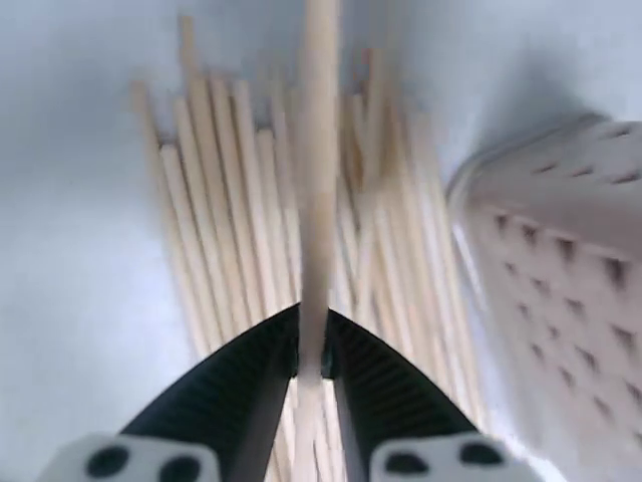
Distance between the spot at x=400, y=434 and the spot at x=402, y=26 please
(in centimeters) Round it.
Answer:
About 13 cm, straight-line.
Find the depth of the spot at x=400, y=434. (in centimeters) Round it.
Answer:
The camera is 8 cm from the spot at x=400, y=434.
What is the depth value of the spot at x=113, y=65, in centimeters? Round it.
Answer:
15 cm.
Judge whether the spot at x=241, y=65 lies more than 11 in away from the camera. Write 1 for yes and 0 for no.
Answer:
0
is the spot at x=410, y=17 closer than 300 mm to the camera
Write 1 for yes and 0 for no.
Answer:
1
